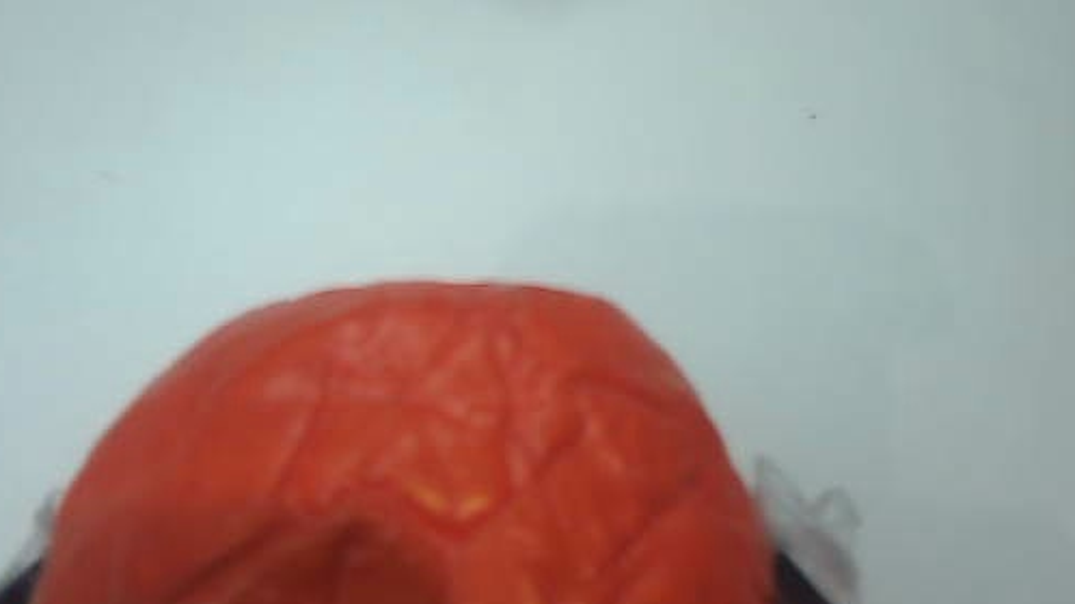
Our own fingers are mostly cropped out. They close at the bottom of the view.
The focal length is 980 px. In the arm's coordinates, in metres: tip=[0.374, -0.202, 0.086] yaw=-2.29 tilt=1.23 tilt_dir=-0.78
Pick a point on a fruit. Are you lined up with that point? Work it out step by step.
Fruit: at (404, 426)
Where the gripper would land if lowered straight down: (410, 582)
Error right in the picture ≈ -0.003 m
Error up in the picture ≈ 0.005 m
Picture right, in the arm's axes = (cos(yaw), sin(yaw)) = (cos(-2.29), sin(-2.29)) = (-0.659, -0.752)
Picture up, in the arm's axes = (-sin(yaw), cos(yaw)) = (0.752, -0.659)
Move = error right × picture right + error up × picture up = -0.003 × (-0.659, -0.752) + 0.005 × (0.752, -0.659) = (0.006, -0.001) m
New position = tip + move = (0.374, -0.202) + (0.006, -0.001) = (0.380, -0.203) m
Length of the move = √(0.006² + (-0.001)²) = 0.006 m
Lined up (within 0.02 m)? 0.006 < 0.02, so yes
